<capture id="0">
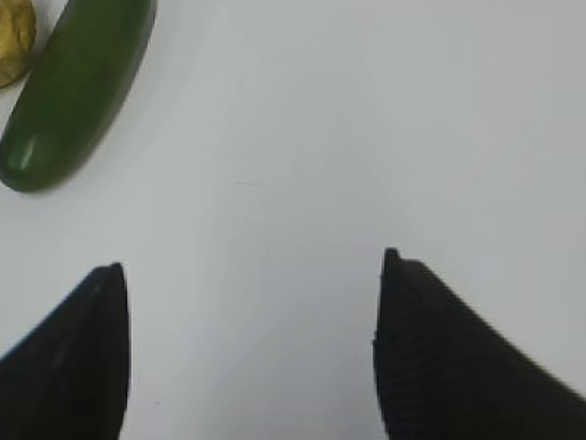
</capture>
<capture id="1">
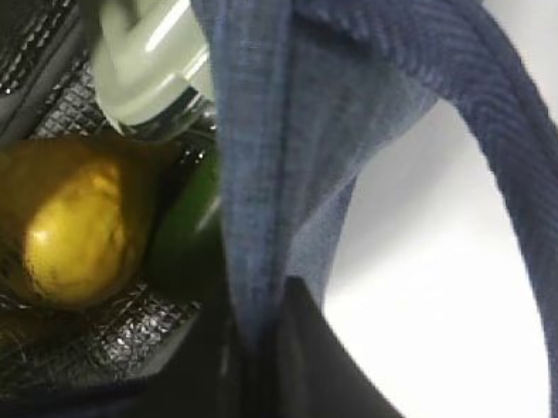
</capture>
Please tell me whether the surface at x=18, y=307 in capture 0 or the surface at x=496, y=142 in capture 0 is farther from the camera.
surface at x=496, y=142 in capture 0
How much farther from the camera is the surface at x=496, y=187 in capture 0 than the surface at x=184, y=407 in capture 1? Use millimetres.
322
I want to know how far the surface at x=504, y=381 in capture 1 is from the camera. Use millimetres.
262
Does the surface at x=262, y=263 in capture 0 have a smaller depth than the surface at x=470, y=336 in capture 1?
No.
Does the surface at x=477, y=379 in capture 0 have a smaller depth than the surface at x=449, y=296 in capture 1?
Yes.
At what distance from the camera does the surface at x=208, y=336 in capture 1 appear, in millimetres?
96
